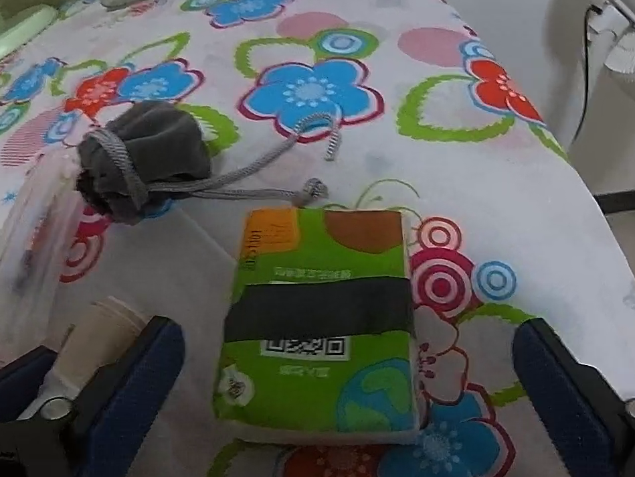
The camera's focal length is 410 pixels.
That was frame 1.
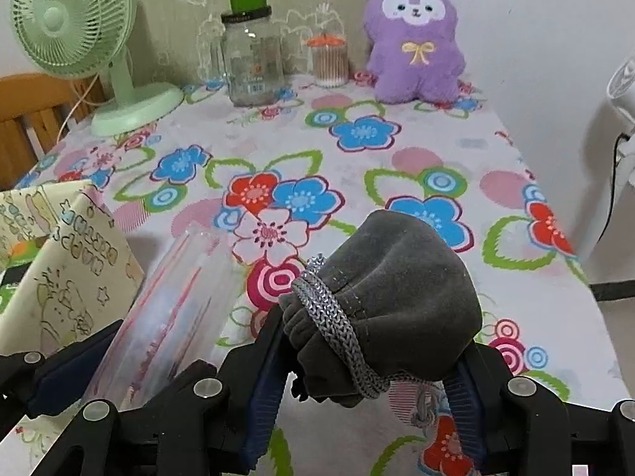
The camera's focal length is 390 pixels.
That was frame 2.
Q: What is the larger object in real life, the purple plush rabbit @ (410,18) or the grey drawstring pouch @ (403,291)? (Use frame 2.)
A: The purple plush rabbit.
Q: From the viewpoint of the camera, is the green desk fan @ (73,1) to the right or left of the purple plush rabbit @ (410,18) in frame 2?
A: Left.
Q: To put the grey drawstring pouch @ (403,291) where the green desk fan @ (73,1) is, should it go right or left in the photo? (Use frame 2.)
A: Left.
